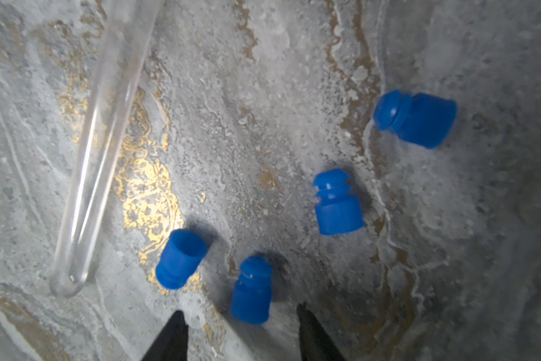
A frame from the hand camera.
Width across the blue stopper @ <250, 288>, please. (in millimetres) 15 millimetres
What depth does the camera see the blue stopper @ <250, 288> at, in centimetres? 9.9 centimetres
